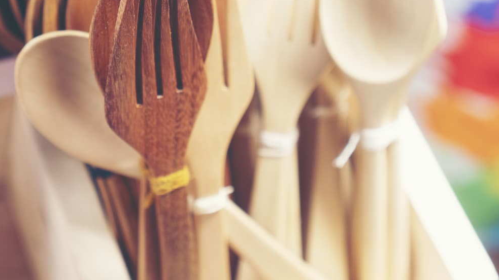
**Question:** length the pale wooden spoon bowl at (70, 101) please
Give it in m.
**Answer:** 0.063

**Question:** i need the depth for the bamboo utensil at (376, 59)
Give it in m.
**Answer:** 0.317

